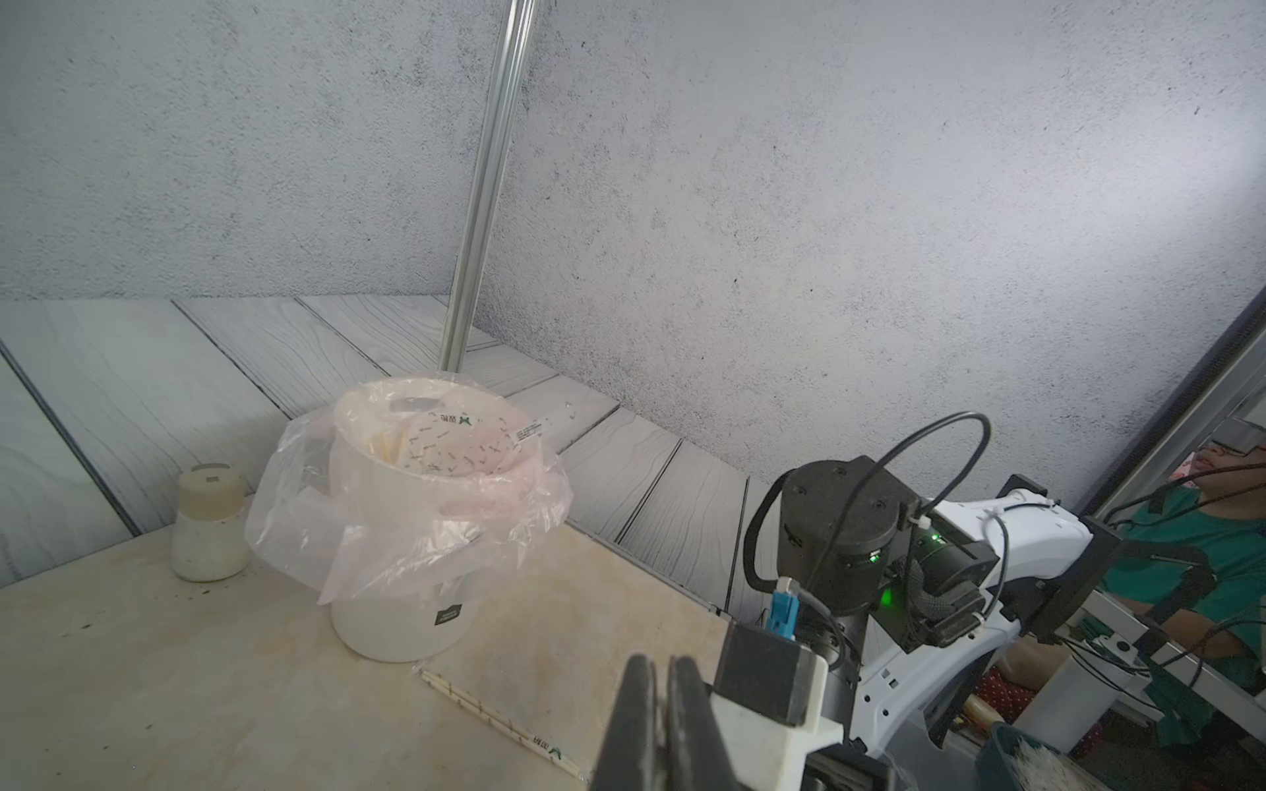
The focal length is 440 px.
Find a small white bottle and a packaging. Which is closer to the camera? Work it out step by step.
Small white bottle: at (208, 536), depth ≈ 45.4 cm
Packaging: at (411, 492), depth ≈ 37.5 cm
Depths: 37.5 < 45.4
Answer: packaging
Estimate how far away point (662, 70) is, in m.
0.628
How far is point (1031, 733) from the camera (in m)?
0.668
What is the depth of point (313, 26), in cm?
45.7
